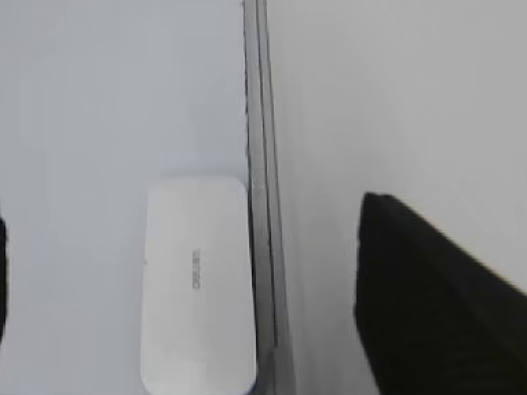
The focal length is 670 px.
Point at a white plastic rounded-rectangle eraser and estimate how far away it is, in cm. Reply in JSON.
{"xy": [198, 306], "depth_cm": 37.4}
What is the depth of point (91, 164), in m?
0.460
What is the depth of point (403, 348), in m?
0.098
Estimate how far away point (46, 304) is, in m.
0.404
